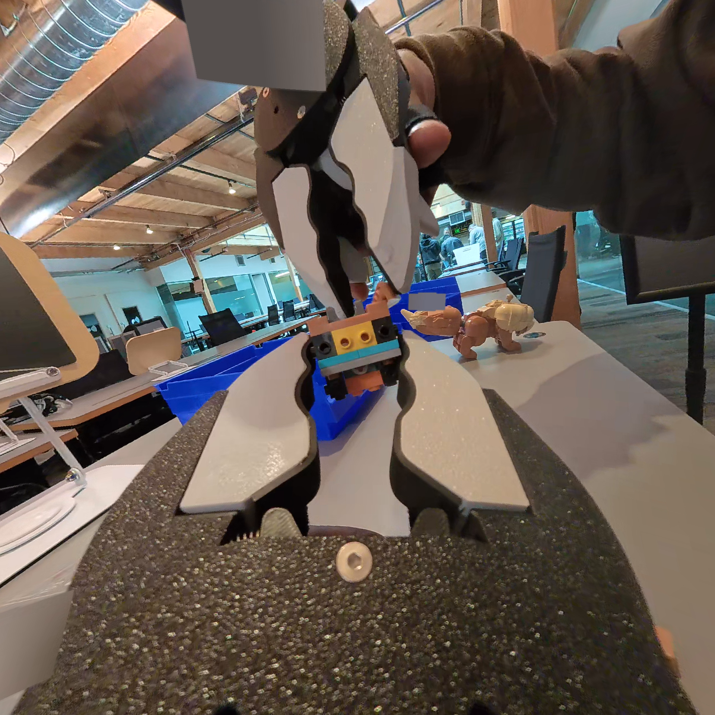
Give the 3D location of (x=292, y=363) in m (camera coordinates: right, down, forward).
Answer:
(-0.023, 0.002, 0.105)

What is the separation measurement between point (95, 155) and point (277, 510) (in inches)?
150.44

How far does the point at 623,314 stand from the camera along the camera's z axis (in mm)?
2694

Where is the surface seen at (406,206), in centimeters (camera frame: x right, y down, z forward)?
(1.9, -6.0, 11.9)

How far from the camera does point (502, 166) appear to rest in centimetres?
23.0

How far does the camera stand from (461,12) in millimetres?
3173

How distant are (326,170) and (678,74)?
245mm

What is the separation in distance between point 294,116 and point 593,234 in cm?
531.0

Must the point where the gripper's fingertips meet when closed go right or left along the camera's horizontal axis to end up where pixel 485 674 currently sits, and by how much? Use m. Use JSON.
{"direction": "right", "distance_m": 0.017}

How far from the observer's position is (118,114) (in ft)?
7.902

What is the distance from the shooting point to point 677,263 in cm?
65.8

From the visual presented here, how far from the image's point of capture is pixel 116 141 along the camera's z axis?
2468 millimetres

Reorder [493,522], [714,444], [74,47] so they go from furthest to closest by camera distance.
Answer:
[74,47], [714,444], [493,522]

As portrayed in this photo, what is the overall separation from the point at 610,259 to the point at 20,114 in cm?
597.1

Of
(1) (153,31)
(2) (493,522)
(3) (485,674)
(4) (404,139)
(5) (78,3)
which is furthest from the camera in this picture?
(1) (153,31)

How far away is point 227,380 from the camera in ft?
1.229

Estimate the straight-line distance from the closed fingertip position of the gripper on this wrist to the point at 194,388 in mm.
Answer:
349

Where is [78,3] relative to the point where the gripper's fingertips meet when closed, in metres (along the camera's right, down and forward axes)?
(-1.396, -1.766, 1.359)

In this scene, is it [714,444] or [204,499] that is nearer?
[204,499]

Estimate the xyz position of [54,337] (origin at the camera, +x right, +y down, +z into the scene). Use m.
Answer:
(-0.426, -0.028, 0.421)

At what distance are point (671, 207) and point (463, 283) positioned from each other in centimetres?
205.5

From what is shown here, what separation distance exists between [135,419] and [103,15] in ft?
7.089

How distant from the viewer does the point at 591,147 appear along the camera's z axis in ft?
0.729

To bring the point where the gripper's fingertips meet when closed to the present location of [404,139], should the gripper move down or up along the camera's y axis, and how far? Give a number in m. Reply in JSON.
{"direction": "up", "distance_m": 0.078}

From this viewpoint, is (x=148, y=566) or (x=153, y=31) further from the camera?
(x=153, y=31)

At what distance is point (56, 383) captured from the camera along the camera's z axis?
40.6 centimetres

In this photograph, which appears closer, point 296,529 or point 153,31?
point 296,529
